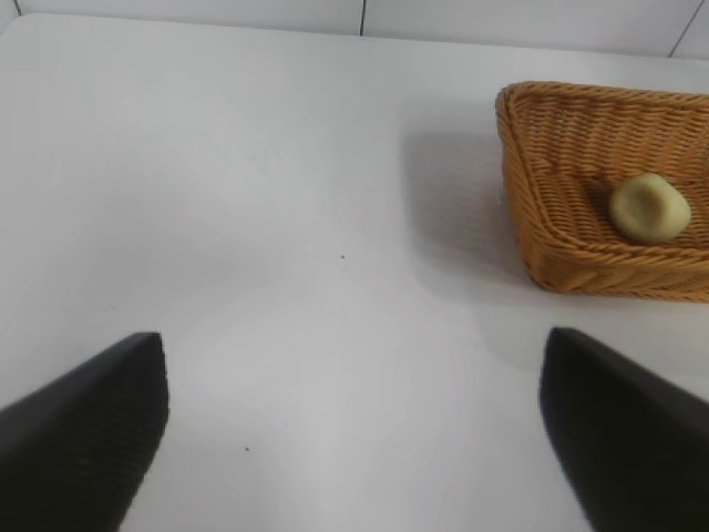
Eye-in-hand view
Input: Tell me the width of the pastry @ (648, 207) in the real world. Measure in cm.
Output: Approximately 6 cm.
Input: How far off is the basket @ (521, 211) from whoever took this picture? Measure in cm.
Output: Roughly 43 cm from the viewpoint.
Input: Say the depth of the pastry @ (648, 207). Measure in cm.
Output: I'd estimate 47 cm.
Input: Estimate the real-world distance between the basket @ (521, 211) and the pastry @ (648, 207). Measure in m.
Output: It's about 0.13 m.
